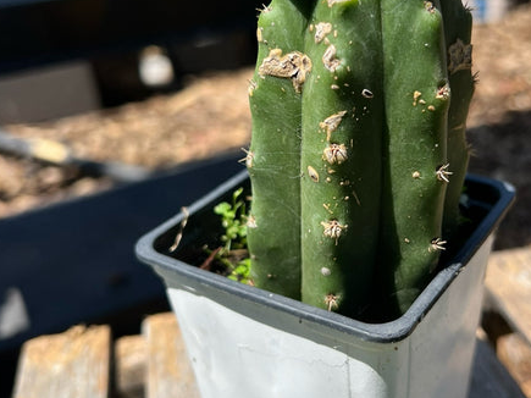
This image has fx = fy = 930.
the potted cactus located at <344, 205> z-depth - 29.0 centimeters
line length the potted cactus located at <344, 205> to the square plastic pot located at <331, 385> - 6.5 centimeters
